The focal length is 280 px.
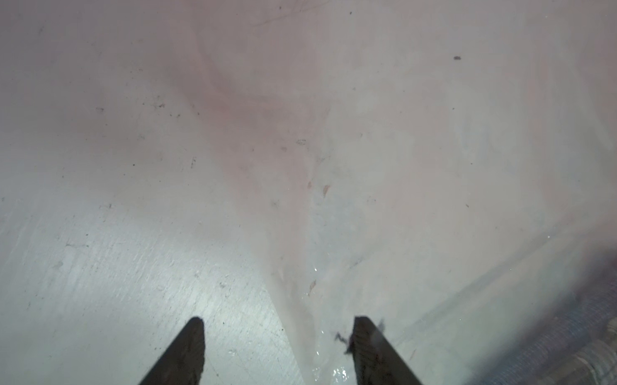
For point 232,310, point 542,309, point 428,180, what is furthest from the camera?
point 542,309

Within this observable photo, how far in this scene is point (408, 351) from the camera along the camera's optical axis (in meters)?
0.252

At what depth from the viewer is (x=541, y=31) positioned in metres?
0.244

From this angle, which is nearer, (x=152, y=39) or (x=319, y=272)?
(x=152, y=39)

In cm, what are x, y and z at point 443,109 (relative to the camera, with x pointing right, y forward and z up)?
(9.7, 21.6, 5.8)

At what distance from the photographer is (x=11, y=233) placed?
0.381 ft

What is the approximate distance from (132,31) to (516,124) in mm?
289

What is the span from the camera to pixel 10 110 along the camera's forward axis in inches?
4.22

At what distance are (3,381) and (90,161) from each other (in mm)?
114

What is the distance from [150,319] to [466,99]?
25.8 cm

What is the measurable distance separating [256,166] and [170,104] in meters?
0.056

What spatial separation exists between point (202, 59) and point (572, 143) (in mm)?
340

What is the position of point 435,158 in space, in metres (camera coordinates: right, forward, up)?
(0.094, 0.222, 0.025)

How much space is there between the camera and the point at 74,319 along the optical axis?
13.6 centimetres

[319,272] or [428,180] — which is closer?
[319,272]

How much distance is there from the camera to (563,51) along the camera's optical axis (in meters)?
0.261

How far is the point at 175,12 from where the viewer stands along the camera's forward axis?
0.128 metres

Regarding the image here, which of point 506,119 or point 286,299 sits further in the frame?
point 506,119

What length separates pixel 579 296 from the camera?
358 mm

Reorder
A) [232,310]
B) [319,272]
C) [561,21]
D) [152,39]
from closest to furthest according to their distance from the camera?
1. [152,39]
2. [232,310]
3. [319,272]
4. [561,21]

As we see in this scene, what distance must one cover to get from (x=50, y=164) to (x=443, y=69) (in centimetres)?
24.7

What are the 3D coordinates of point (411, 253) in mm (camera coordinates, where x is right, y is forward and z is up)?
(78, 232, -44)

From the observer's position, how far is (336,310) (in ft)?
0.690
